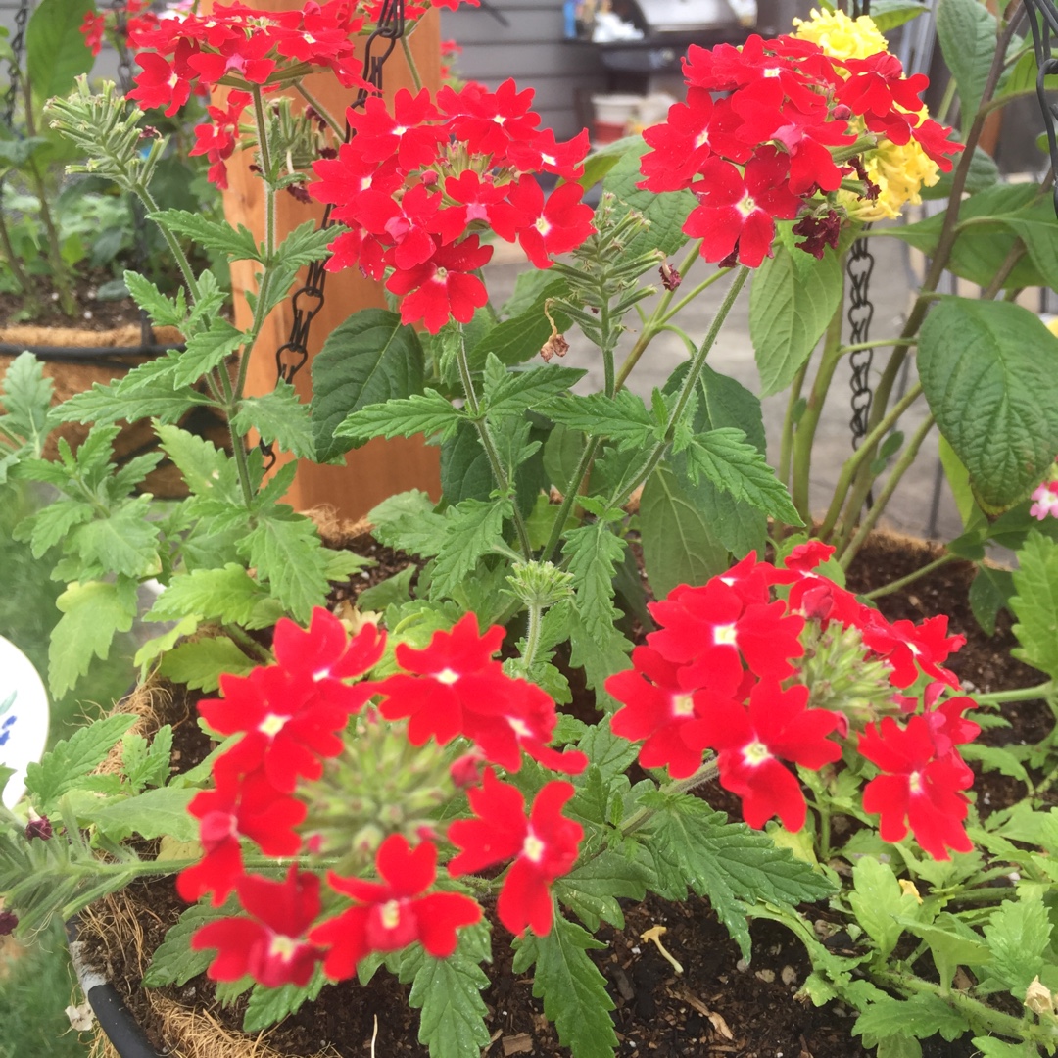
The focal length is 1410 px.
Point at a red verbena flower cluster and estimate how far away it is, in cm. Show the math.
Pixel: (406, 873)
Opposite edges: (186, 898), (552, 704)
Span in the image = √((552 - 186)² + (898 - 704)²) = 414 px
True span ≈ 6.5 cm
Depth = focal length × true span / span in the image = 1410 × 6.5 / 414 = 22.1 cm
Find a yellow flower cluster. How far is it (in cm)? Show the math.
Pixel: (889, 155)
Opposite edges: (834, 11), (899, 214)
Span in the image = √((899 - 834)² + (214 - 11)²) = 213 px
True span ≈ 5.5 cm
Depth = focal length × true span / span in the image = 1410 × 5.5 / 213 = 36.4 cm
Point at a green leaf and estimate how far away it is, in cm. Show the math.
Pixel: (731, 862)
Opposite edges: (655, 816), (820, 898)
Span in the image = √((820 - 655)² + (898 - 816)²) = 184 px
True span ≈ 3.7 cm
Depth = focal length × true span / span in the image = 1410 × 3.7 / 184 = 28.4 cm
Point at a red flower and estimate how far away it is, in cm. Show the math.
Pixel: (394, 910)
Opposite edges: (319, 943), (459, 893)
Span in the image = √((459 - 319)² + (943 - 893)²) = 149 px
True span ≈ 2.2 cm
Depth = focal length × true span / span in the image = 1410 × 2.2 / 149 = 20.8 cm
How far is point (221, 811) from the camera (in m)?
0.22
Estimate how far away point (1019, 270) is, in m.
0.43
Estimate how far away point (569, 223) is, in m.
0.29
